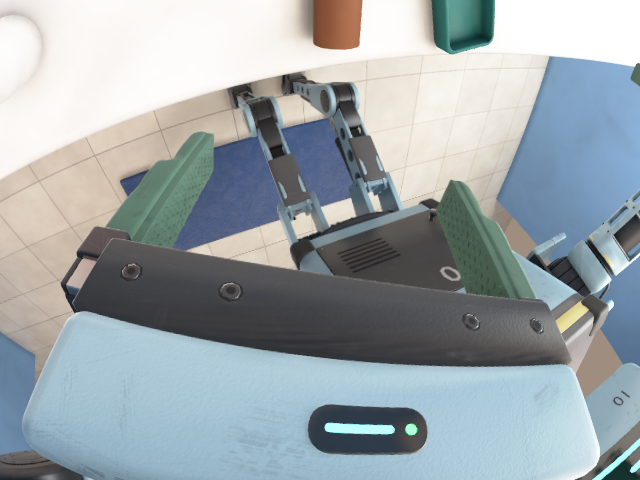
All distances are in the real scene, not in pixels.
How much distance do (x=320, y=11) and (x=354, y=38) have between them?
1.55 inches

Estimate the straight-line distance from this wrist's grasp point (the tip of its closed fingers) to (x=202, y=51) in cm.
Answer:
20.7

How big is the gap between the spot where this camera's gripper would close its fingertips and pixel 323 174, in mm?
1536

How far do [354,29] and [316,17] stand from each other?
0.035 m

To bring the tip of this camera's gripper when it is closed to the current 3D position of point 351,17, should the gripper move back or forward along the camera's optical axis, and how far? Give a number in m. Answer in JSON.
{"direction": "forward", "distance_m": 0.091}

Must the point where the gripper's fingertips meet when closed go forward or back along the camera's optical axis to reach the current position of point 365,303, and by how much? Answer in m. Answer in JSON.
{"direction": "back", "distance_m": 0.085}

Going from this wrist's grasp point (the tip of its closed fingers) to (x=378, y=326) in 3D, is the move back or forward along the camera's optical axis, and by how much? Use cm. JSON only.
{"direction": "back", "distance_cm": 8.9}

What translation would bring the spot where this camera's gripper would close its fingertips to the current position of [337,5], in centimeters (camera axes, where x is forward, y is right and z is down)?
(8.0, 0.9, -16.4)

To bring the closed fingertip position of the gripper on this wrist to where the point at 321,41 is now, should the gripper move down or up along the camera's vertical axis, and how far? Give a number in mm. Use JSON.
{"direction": "up", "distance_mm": 145}

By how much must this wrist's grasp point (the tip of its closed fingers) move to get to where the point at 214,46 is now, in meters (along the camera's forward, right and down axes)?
(0.106, -0.101, -0.143)

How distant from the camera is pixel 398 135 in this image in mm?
1678

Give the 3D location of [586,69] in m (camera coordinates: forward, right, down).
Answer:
(1.367, 1.608, -1.028)

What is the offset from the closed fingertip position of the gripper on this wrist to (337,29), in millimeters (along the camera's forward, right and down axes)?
(97, 9, -150)

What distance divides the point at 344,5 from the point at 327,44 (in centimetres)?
4.0

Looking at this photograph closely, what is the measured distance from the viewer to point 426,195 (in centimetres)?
217.9

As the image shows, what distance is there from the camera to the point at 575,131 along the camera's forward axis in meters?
1.635

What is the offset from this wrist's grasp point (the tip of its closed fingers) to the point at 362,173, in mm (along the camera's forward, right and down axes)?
(666, 100, -135)

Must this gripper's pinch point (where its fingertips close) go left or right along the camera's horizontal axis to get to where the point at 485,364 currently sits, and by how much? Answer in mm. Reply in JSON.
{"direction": "right", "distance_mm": 27}

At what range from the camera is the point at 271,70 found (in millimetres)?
296

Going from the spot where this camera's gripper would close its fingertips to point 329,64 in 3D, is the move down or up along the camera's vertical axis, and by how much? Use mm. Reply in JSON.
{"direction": "up", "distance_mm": 153}
